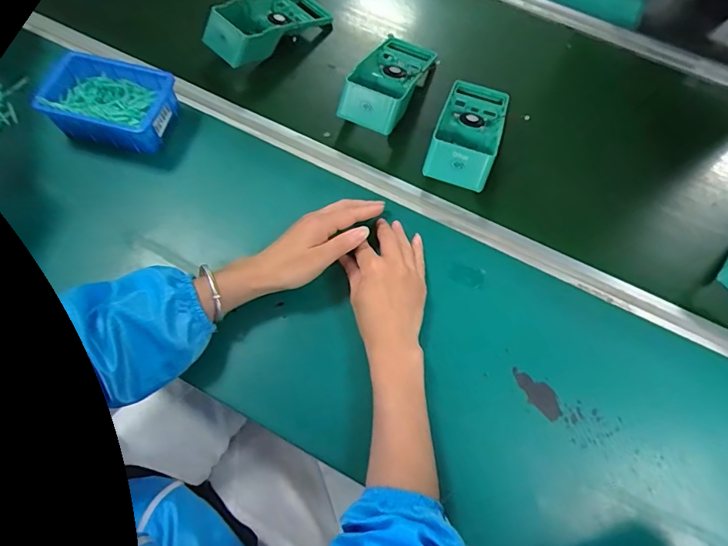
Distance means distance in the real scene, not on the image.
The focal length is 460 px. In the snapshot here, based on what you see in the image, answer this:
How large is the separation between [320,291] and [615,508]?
36.5 cm

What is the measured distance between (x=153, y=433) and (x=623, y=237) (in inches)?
29.13

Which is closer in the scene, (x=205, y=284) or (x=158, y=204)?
(x=205, y=284)

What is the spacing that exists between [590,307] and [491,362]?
14.0cm

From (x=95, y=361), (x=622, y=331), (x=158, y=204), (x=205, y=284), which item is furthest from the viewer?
(x=158, y=204)

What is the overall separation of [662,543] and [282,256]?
454 mm

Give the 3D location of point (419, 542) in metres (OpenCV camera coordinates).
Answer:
(0.041, 0.202, 0.344)

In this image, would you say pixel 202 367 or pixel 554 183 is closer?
pixel 202 367

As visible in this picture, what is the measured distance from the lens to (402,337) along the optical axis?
0.446 metres

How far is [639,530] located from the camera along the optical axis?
0.437 metres

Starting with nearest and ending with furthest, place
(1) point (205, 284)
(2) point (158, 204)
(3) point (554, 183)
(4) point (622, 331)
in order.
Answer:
(1) point (205, 284) < (4) point (622, 331) < (2) point (158, 204) < (3) point (554, 183)

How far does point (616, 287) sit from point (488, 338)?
0.584 ft

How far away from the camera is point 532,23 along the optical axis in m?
0.732

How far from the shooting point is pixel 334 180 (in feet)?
1.931

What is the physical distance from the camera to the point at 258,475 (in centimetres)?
57.7

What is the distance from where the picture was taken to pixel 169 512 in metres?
0.457

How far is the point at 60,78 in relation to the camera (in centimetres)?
56.0

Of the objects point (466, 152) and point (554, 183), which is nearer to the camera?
point (466, 152)

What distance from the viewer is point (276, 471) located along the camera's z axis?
1.923ft

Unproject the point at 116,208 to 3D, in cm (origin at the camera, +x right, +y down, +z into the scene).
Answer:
(-31.2, -8.2, 57.9)

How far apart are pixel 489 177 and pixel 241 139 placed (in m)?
0.319

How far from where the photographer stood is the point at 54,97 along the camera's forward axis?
1.827 ft

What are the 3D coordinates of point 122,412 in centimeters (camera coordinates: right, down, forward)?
(-28.5, 16.5, 54.2)
